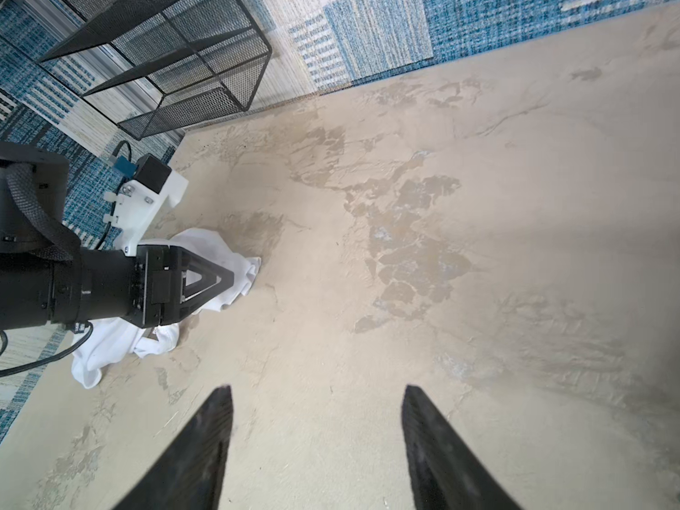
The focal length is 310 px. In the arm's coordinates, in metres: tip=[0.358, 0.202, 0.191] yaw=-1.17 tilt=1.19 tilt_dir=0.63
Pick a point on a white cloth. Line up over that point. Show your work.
White cloth: pixel (115, 339)
Going straight down, the gripper lands at: (436, 451)
Gap right in the image ≈ -0.363 m
Gap up in the image ≈ 0.125 m
Image right, in the arm's axes = (cos(yaw), sin(yaw)) = (cos(-1.17), sin(-1.17)) = (0.390, -0.921)
Image up, in the arm's axes = (-sin(yaw), cos(yaw)) = (0.921, 0.390)
Move = gap right × image right + gap up × image up = -0.363 × (0.390, -0.921) + 0.125 × (0.921, 0.390) = (-0.026, 0.383) m
Target = tip + move = (0.358, 0.202) + (-0.026, 0.383) = (0.332, 0.585) m
Length of the move = √((-0.026)² + 0.383²) = 0.384 m
Lined up before moving (within 0.02 m)? 0.384 ≥ 0.02, so no
